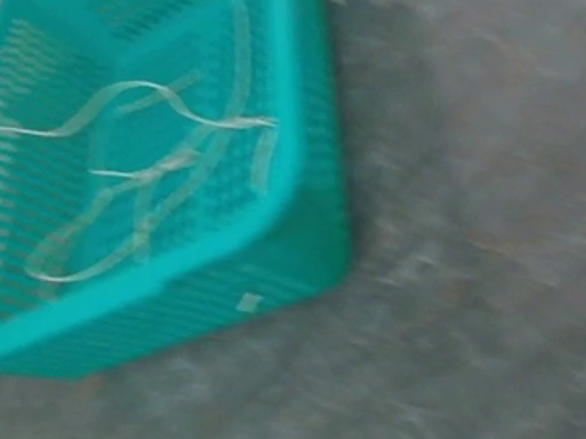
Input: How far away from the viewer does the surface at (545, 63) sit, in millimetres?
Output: Around 340mm.
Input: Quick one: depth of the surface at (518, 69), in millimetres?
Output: Around 348mm.
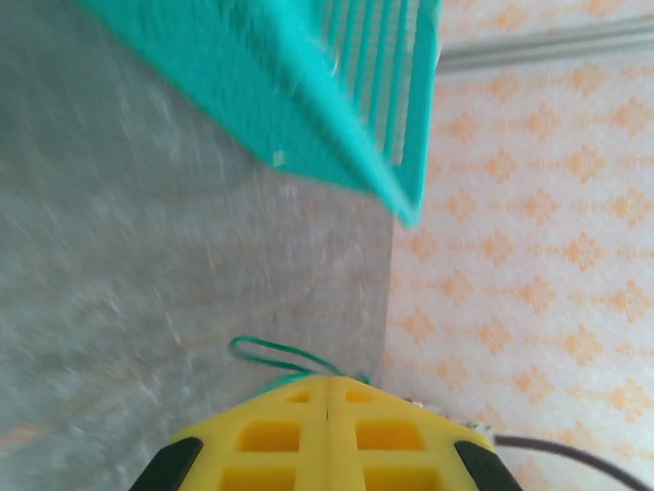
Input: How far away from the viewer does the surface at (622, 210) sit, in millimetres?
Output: Around 605mm.
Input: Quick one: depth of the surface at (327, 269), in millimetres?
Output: Around 404mm.
